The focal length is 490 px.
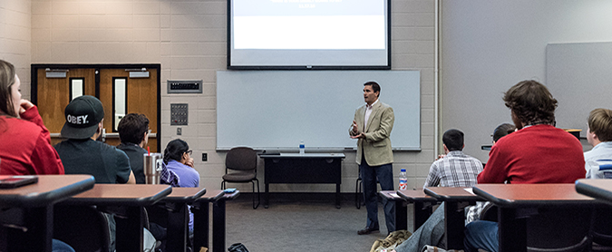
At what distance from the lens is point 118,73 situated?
20.7ft

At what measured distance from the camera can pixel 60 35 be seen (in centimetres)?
626

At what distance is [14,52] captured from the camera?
5.97m

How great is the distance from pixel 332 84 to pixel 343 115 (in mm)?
412

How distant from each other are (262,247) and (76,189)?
2.93 metres

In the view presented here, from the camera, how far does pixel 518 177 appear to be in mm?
2007

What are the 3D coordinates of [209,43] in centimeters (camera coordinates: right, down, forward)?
(-123, -106, 629)

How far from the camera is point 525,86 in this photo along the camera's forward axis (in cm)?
218

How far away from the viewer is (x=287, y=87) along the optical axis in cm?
624

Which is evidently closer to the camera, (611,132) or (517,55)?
(611,132)

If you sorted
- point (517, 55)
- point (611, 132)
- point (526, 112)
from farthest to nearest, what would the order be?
1. point (517, 55)
2. point (611, 132)
3. point (526, 112)

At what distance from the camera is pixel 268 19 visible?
612 cm

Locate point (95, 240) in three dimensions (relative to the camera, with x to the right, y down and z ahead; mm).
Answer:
(-800, 436, 1841)

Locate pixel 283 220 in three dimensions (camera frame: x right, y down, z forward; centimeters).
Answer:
(-23, 98, 505)

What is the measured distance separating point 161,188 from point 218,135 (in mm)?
4580

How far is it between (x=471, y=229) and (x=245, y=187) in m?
4.50

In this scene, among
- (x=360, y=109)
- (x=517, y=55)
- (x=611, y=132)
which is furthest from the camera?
(x=517, y=55)

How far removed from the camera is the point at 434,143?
6.25m

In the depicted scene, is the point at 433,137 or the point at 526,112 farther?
the point at 433,137

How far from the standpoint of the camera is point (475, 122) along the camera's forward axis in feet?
19.3

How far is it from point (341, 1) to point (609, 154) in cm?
406

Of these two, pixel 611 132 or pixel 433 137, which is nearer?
pixel 611 132

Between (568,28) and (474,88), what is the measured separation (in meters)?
1.16
